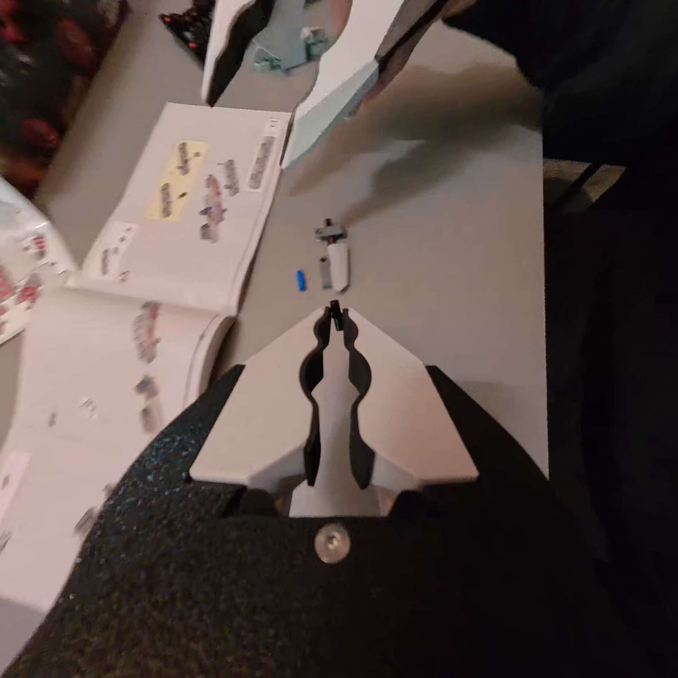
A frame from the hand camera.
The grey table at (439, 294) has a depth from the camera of 212 mm.
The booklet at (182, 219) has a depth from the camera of 237 mm.
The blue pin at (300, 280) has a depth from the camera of 214 mm.
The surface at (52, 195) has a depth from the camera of 251 mm.
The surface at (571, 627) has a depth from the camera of 41 mm.
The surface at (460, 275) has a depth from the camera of 216 mm.
